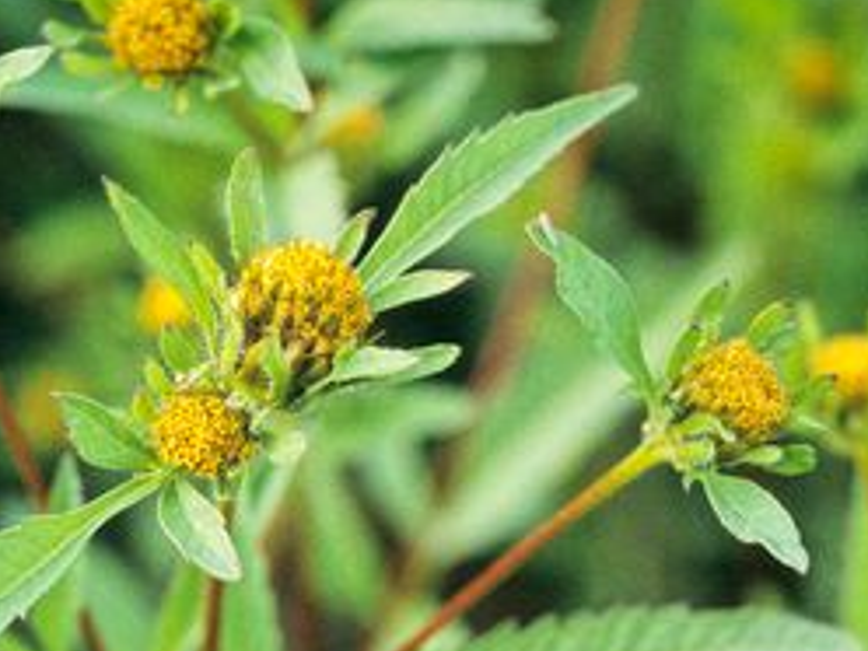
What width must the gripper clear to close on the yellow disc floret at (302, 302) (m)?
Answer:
~0.012 m
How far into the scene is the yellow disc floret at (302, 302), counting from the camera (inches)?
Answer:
~11.4 in
